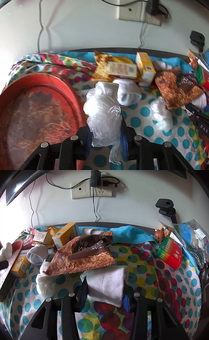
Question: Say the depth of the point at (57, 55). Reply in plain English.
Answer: The camera's distance to the point at (57, 55) comes out to 11.7 in.

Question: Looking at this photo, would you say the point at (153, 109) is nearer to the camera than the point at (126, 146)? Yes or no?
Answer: No

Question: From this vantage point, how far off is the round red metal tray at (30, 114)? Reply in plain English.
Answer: The z-distance from the camera to the round red metal tray at (30, 114) is 7.4 in.

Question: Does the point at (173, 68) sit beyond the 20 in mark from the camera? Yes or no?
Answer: No

